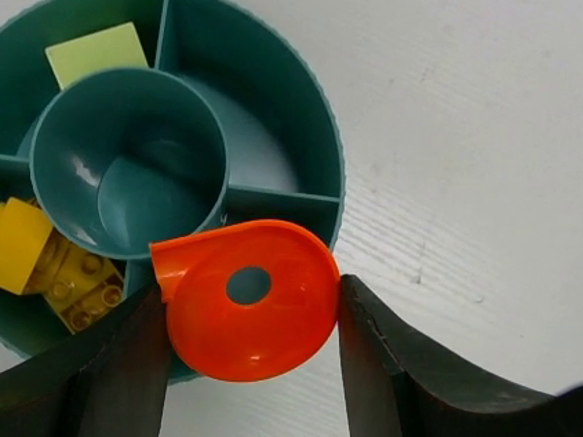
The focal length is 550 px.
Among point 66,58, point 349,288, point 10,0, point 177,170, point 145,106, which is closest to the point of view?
point 349,288

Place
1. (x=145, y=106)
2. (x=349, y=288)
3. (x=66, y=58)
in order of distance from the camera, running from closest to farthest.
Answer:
(x=349, y=288)
(x=66, y=58)
(x=145, y=106)

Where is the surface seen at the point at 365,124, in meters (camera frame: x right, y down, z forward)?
(0.042, -0.053, 0.308)

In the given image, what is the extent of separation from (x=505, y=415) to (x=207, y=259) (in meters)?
0.107

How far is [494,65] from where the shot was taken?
1.063ft

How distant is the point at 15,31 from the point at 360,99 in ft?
0.591

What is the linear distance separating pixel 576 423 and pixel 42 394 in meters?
0.063

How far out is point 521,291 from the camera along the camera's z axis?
31.1 cm

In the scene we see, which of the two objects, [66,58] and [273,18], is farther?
[273,18]

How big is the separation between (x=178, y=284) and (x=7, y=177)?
114 mm

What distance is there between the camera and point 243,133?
0.893ft

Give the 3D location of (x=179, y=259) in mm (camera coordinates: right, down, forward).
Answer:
(-29, 11, 141)

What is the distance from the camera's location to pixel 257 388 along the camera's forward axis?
283 millimetres

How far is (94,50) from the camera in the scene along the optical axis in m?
0.188

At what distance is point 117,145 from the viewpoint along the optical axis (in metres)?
0.242

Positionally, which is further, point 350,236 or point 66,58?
point 350,236

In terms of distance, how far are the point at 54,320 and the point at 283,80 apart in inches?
5.49

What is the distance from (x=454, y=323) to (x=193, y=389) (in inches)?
5.72

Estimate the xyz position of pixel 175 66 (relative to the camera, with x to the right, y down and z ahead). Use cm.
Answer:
(-5.2, -6.8, 24.3)

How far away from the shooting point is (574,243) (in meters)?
0.319

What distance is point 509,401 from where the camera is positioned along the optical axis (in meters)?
0.066

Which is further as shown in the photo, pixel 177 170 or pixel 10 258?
pixel 177 170

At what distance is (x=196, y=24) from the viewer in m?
0.220
